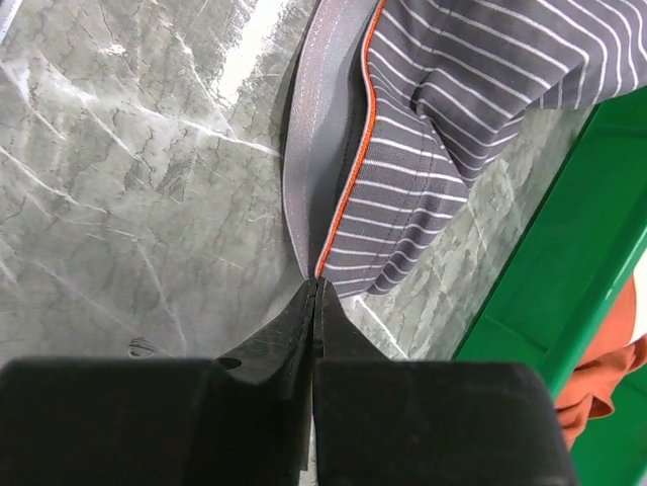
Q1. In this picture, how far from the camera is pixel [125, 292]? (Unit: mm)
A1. 140

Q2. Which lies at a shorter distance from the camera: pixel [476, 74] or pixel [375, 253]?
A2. pixel [476, 74]

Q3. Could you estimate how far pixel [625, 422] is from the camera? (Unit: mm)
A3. 345

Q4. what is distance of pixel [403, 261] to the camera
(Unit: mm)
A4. 177

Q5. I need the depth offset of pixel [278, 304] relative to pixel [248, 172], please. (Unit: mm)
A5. 25

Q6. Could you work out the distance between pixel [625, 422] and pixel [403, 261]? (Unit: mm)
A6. 319

